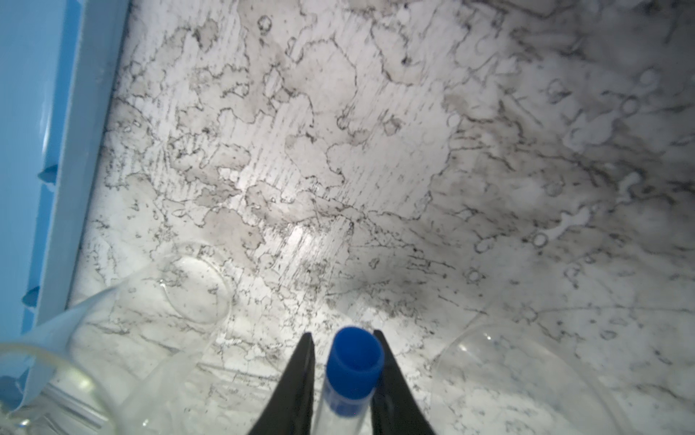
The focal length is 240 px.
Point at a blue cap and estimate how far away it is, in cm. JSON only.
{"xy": [356, 348], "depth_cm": 7.2}
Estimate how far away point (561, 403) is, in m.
0.108
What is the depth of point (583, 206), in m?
0.087
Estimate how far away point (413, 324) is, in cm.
11.0
